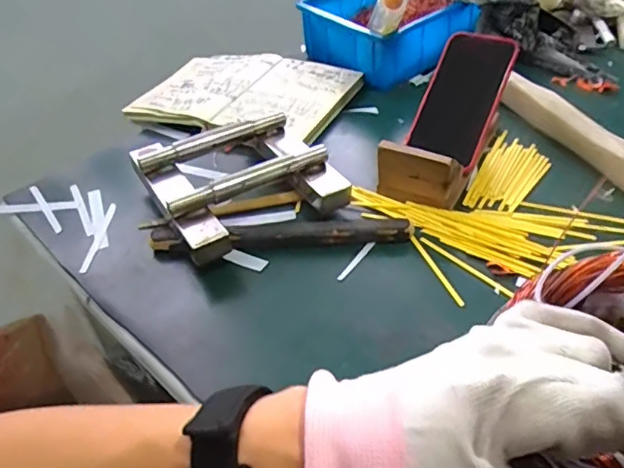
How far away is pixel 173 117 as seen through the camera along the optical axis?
2.413ft

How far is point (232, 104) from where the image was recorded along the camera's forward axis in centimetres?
74.6

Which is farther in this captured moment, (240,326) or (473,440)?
(240,326)

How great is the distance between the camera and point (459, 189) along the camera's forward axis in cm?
58.5

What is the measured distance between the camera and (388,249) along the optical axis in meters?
0.55

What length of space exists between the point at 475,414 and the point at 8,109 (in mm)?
1113

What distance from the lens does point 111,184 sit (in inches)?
25.78

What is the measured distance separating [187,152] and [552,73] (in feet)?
1.70

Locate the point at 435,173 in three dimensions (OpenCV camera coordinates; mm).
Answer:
(124, -61, 557)

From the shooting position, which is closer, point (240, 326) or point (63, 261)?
point (240, 326)

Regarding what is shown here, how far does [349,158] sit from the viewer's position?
2.292ft

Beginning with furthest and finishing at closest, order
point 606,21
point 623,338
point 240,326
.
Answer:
point 606,21 > point 240,326 > point 623,338

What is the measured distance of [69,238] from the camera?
1.951 feet

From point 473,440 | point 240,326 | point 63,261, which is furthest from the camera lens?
point 63,261

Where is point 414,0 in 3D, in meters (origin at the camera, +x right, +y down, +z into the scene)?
(0.160, -0.364, 0.861)

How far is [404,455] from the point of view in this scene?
204 mm

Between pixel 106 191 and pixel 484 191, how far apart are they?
0.43 meters

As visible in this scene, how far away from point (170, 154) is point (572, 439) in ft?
1.67

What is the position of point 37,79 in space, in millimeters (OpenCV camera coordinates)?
(-525, -295, 1058)

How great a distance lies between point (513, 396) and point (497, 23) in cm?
73.8

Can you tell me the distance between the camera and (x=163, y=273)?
0.55 m

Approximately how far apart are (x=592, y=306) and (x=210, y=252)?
1.099 ft
